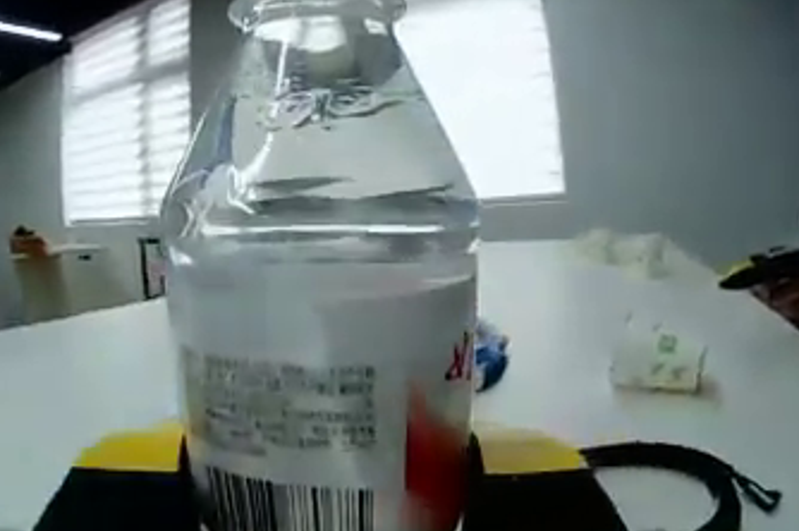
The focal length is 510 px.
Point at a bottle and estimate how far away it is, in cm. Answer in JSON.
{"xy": [319, 206], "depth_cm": 7.4}
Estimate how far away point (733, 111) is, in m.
1.886
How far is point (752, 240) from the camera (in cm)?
184.5
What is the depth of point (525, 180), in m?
2.414
